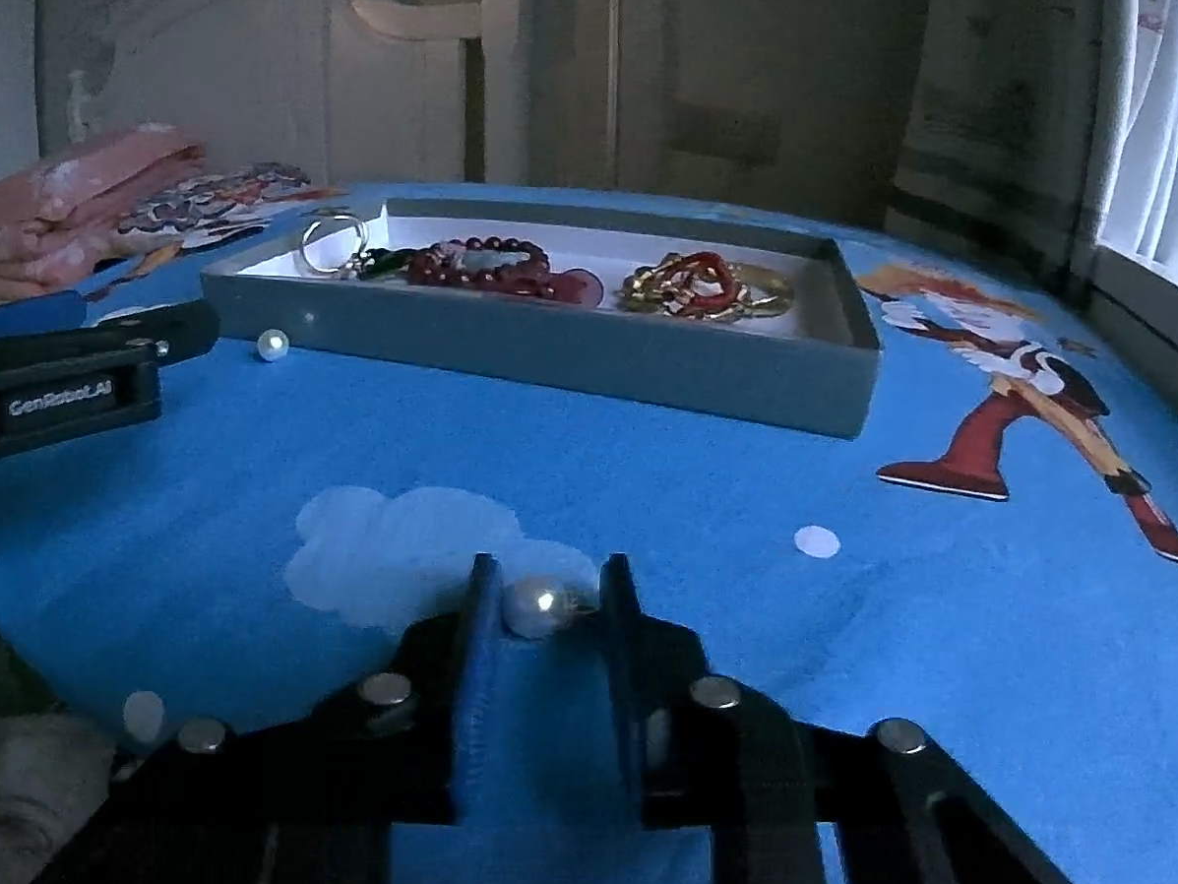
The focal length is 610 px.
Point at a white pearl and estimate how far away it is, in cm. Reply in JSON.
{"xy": [537, 605], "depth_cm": 12.3}
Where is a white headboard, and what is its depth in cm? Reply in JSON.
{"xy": [280, 46], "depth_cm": 102.2}
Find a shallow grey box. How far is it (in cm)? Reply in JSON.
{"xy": [805, 384], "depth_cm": 18.7}
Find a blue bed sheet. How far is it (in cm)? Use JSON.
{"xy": [231, 557], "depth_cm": 14.1}
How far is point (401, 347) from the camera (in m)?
0.232
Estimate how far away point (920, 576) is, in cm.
13.6
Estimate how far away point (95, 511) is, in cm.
15.2
